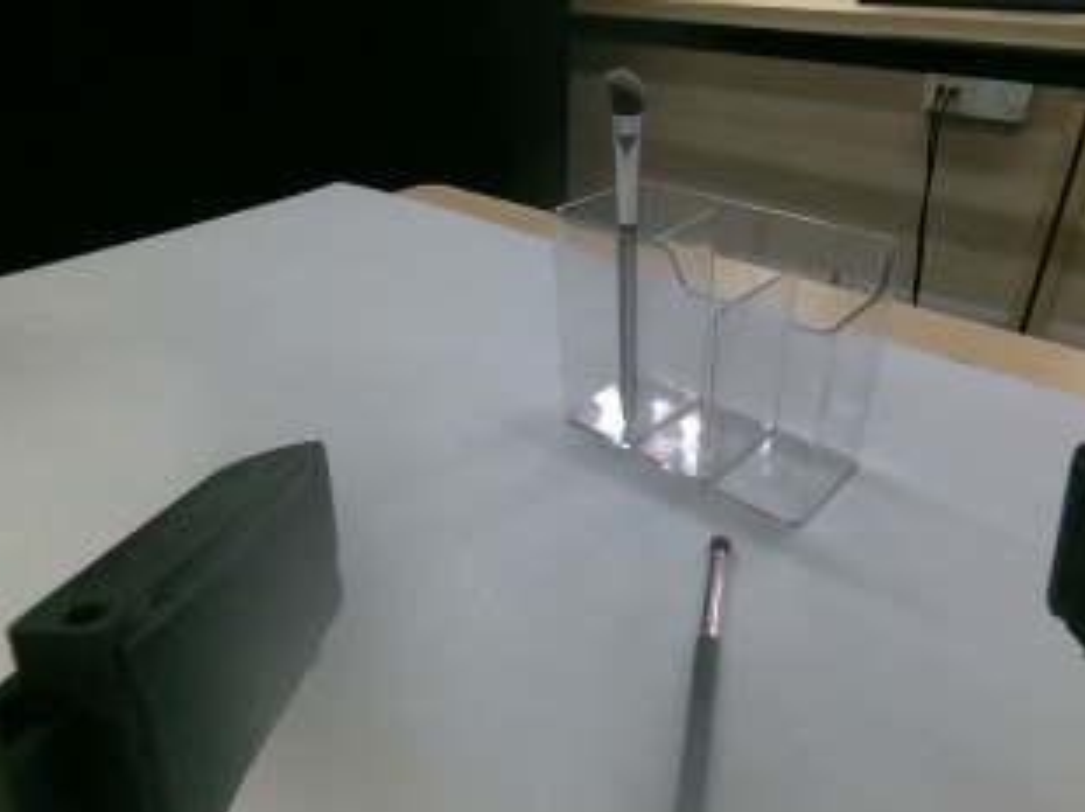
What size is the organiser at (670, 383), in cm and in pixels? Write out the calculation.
True size ≈ 13.2 cm
Edges: (559, 313), (872, 387)
Apparent size = √((872 - 559)² + (387 - 313)²) = 322 px
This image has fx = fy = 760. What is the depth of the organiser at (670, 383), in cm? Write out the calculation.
Depth = focal length · true size / apparent size = 760 · 13.2 / 322 = 31.2 cm
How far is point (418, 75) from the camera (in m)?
1.375
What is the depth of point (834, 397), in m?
0.271
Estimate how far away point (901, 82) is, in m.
1.367
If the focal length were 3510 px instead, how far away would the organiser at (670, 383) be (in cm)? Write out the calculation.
Depth = focal length · true size / apparent size = 3510 · 13.2 / 322 = 143.9 cm
